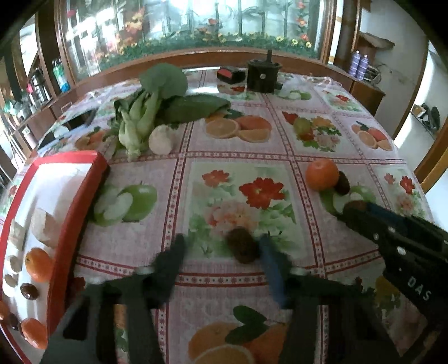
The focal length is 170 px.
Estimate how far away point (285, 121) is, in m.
0.225
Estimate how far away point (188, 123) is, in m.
0.216
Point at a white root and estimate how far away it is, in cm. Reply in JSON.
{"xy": [162, 138], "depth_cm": 16.5}
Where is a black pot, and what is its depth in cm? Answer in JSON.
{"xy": [263, 76], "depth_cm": 25.5}
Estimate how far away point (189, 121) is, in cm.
21.9
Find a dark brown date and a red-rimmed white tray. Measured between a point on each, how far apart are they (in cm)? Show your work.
Dark brown date: pixel (242, 248), depth: about 11.7 cm
Red-rimmed white tray: pixel (92, 179), depth: about 13.4 cm
Difference across the image: about 15.1 cm
Depth difference = 13.4 - 11.7 = 1.7 cm
Total distance = sqrt(difference across the image^2 + depth difference^2) = sqrt(15.1^2 + 1.7^2) = 15.2 cm
